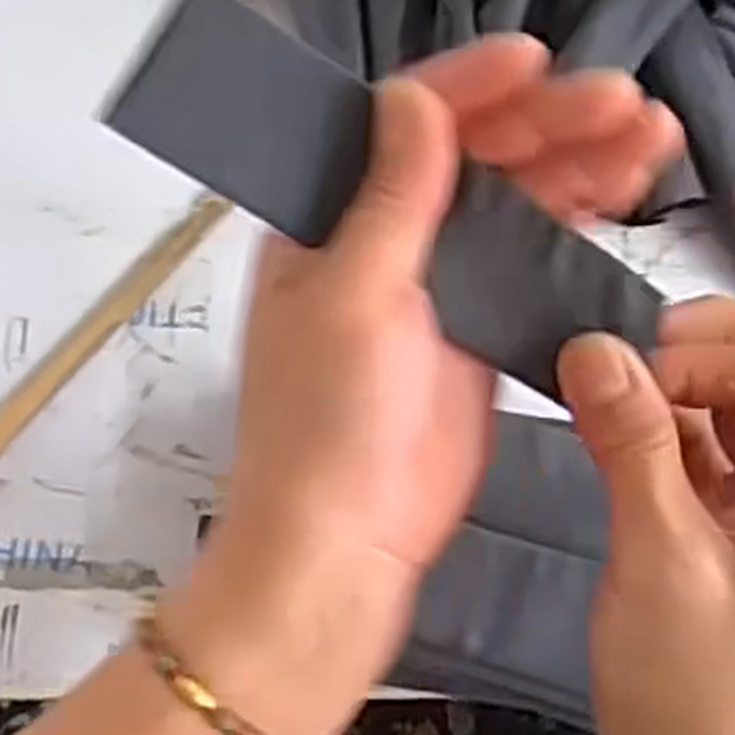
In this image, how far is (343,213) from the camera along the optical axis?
0.996 feet

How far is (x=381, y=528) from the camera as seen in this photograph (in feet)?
1.01

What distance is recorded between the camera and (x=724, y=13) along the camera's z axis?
1.912ft

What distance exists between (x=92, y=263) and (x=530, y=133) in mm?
295

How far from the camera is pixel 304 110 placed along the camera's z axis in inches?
11.93

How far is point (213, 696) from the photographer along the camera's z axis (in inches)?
11.85

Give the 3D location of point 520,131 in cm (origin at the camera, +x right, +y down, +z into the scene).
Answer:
(3.8, -5.9, 30.2)

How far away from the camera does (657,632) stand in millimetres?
293

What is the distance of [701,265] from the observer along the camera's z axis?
574 mm

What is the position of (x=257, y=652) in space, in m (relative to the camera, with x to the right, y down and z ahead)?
(-0.027, 0.069, 0.303)

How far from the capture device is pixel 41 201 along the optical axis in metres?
0.56

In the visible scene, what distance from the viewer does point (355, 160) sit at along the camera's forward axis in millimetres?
304

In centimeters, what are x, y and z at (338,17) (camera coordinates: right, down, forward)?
(-1.4, -16.7, 57.0)

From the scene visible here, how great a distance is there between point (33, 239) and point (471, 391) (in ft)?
0.97

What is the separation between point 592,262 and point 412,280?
0.05 m

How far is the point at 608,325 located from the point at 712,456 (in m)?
0.07

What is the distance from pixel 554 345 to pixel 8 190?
12.86 inches

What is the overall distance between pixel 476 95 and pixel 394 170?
0.03 metres
